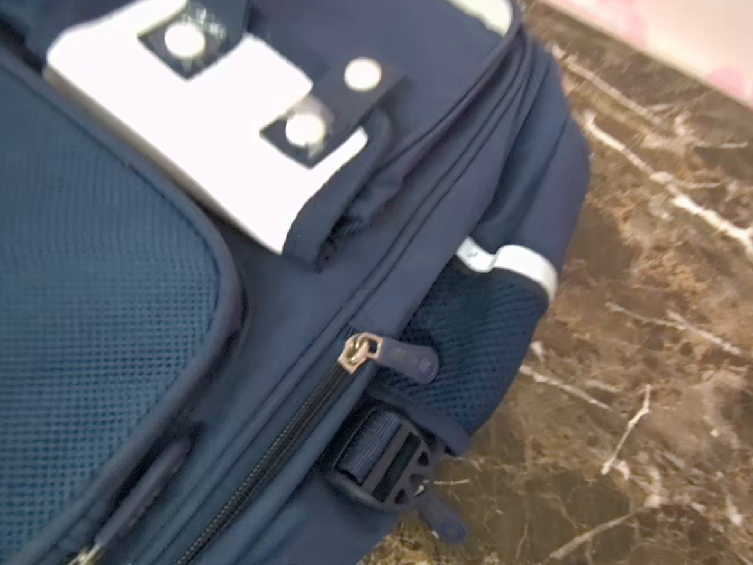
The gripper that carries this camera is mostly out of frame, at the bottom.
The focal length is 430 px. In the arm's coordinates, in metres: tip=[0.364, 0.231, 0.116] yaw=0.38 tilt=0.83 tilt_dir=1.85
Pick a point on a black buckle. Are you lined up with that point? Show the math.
Black buckle: at (400, 476)
Spot straight below the gripper: (401, 520)
Error right in the picture ≈ -0.004 m
Error up in the picture ≈ 0.018 m
Picture right, in the arm's axes = (cos(yaw), sin(yaw)) = (cos(0.38), sin(0.38)) = (0.929, 0.371)
Picture up, in the arm's axes = (-sin(yaw), cos(yaw)) = (-0.371, 0.929)
Move = error right × picture right + error up × picture up = -0.004 × (0.929, 0.371) + 0.018 × (-0.371, 0.929) = (-0.010, 0.015) m
Goal = tip + move = (0.364, 0.231) + (-0.010, 0.015) = (0.354, 0.246) m
Length of the move = √((-0.010)² + 0.015²) = 0.018 m
Lined up (within 0.02 m)? 0.018 < 0.02, so yes
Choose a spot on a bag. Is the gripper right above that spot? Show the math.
Bag: at (147, 398)
Spot straight below the gripper: (401, 520)
Error right in the picture ≈ -0.069 m
Error up in the picture ≈ 0.034 m
Picture right, in the arm's axes = (cos(yaw), sin(yaw)) = (cos(0.38), sin(0.38)) = (0.929, 0.371)
Picture up, in the arm's axes = (-sin(yaw), cos(yaw)) = (-0.371, 0.929)
Move = error right × picture right + error up × picture up = -0.069 × (0.929, 0.371) + 0.034 × (-0.371, 0.929) = (-0.077, 0.006) m
Goal = tip + move = (0.364, 0.231) + (-0.077, 0.006) = (0.287, 0.237) m
Length of the move = √((-0.077)² + 0.006²) = 0.077 m
Lined up (within 0.02 m)? 0.077 ≥ 0.02, so no
